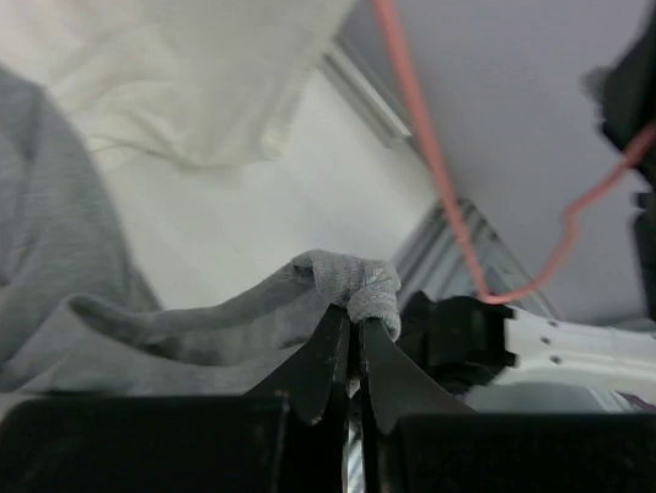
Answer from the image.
What's the depth to the spot at (x=184, y=272) (inches)?
Answer: 17.6 in
What's the depth to the spot at (x=78, y=35) (inches)?
Answer: 17.8 in
What's the depth to the spot at (x=339, y=273) (inches)?
Answer: 5.4 in
What's the depth to the spot at (x=4, y=192) (inches)?
Answer: 13.2 in
What's the depth to the spot at (x=407, y=21) (inches)?
Answer: 24.0 in
